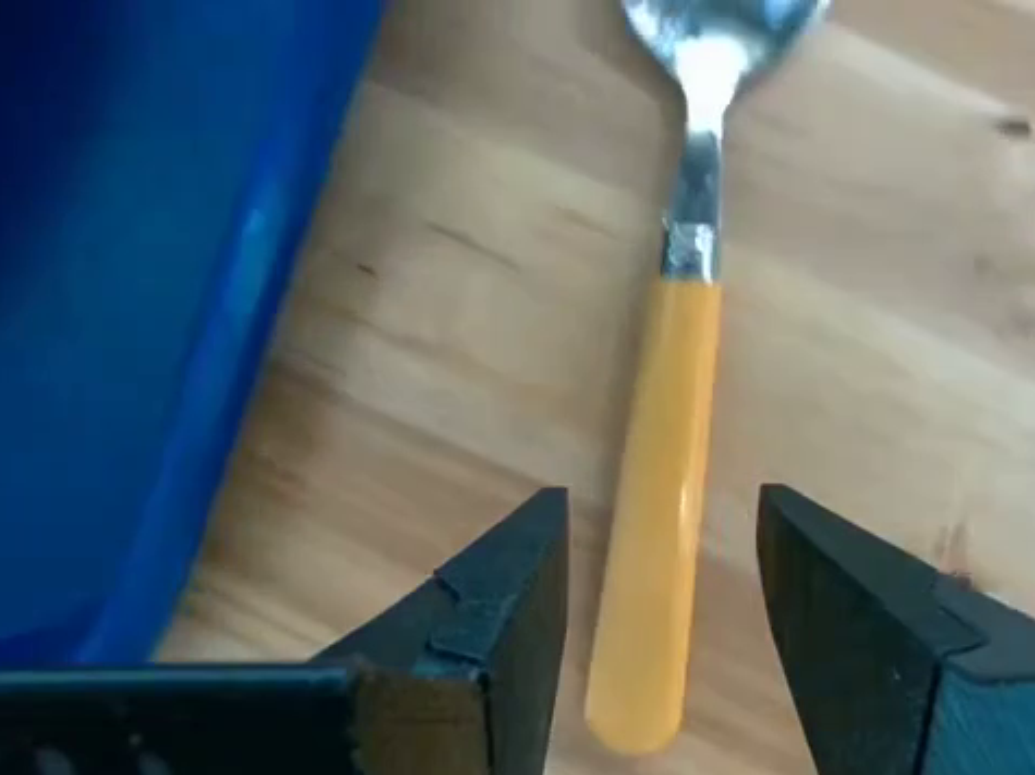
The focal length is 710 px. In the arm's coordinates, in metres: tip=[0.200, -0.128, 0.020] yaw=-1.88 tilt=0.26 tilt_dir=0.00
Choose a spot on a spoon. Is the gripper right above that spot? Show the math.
Spoon: at (661, 480)
Spot straight below the gripper: (671, 474)
Error right in the image ≈ -0.003 m
Error up in the image ≈ -0.002 m
Image right, in the arm's axes = (cos(yaw), sin(yaw)) = (cos(-1.88), sin(-1.88)) = (-0.304, -0.953)
Image up, in the arm's axes = (-sin(yaw), cos(yaw)) = (0.953, -0.304)
Move = error right * image right + error up * image up = -0.003 * (-0.304, -0.953) + (-0.002) * (0.953, -0.304) = (-0.001, 0.003) m
New position = tip + move = (0.200, -0.128) + (-0.001, 0.003) = (0.199, -0.125) m
Length of the move = sqrt((-0.001)^2 + 0.003^2) = 0.003 m
Lined up (within 0.02 m)? 0.003 < 0.02, so yes
